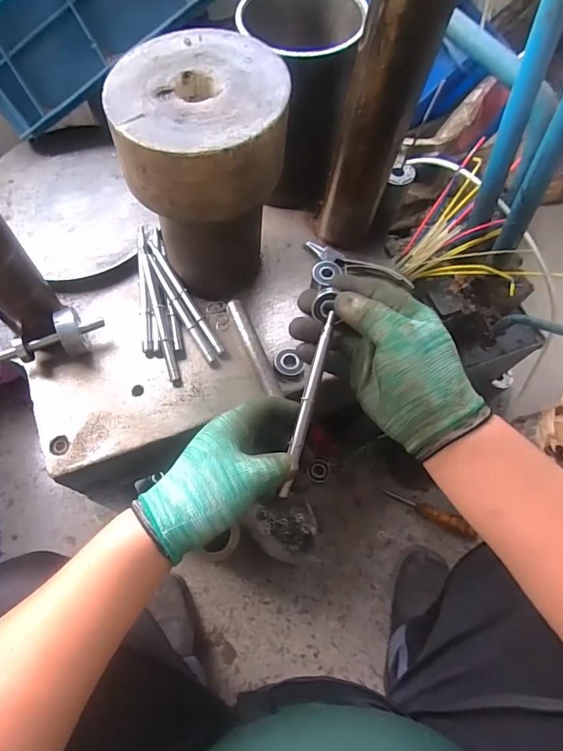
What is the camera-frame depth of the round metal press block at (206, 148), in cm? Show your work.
Edge pixels: (201, 28), (203, 299)
Real size across the line of sight ≈ 27.3 cm
Size in the image = sqrt((203 - 201)^2 + (299 - 28)^2) = 271 px
Focal length ≈ 420 px
Depth = focal length * real size / size in the image = 420 * 27.3 / 271 = 42.3 cm
